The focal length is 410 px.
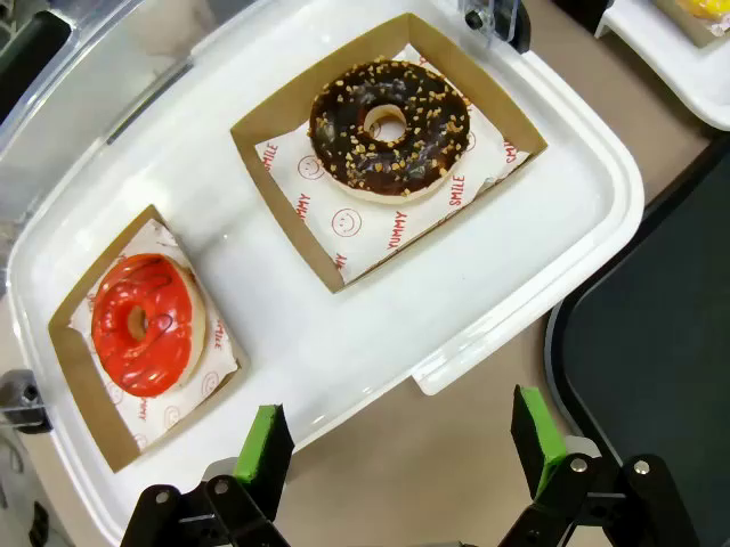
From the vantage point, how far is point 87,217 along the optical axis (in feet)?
0.965

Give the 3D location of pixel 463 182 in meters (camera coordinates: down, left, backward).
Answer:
(-0.056, -0.057, -0.229)

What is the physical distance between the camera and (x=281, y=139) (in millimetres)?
256

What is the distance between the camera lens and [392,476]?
22.7 cm

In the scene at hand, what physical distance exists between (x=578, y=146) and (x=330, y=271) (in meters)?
0.166

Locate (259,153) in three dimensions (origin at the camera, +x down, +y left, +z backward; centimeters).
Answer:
(-8.2, 6.8, -25.4)

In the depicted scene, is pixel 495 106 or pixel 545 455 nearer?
pixel 545 455

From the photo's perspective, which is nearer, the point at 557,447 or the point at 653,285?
the point at 557,447

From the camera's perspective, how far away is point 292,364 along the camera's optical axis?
243mm

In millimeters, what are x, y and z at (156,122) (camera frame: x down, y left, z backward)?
(-126, 167, -286)

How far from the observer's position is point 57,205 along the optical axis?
0.290 metres

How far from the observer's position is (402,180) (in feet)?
0.699

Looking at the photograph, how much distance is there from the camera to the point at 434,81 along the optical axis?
221 mm

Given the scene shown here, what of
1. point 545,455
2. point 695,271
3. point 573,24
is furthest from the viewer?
point 573,24

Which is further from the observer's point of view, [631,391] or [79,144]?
[79,144]

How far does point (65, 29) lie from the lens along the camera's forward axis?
0.073m

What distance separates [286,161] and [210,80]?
11.2cm

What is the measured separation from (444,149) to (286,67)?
0.147 meters

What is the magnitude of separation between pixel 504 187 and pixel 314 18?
0.197 metres

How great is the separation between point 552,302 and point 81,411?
31.8 centimetres

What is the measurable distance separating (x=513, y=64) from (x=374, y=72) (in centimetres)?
8.8

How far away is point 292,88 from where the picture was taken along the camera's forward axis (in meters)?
0.237

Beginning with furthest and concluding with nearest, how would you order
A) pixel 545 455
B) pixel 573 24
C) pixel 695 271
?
1. pixel 573 24
2. pixel 695 271
3. pixel 545 455
